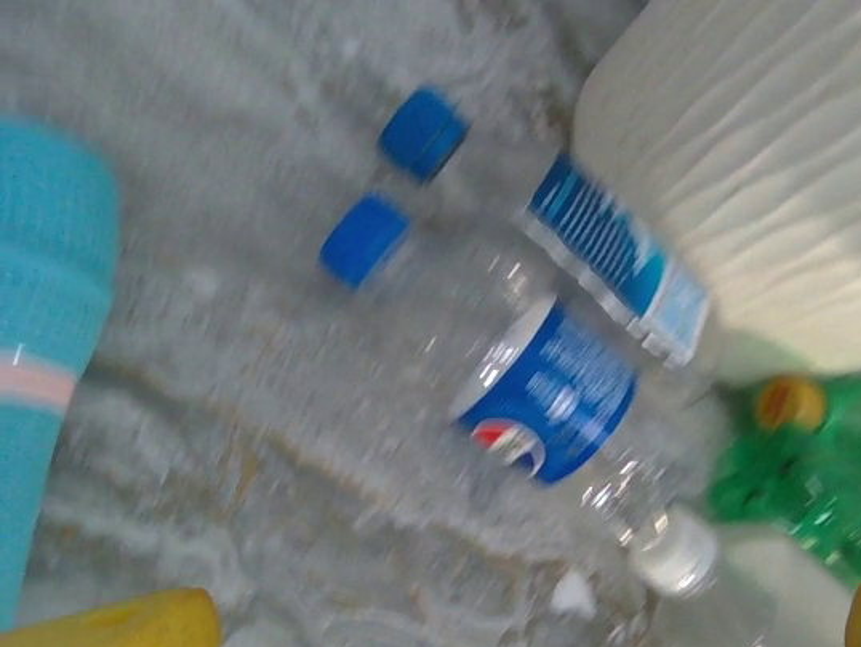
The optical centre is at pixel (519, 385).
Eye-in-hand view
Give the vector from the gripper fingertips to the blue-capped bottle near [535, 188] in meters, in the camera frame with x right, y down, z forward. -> 0.004, -0.105, 0.130
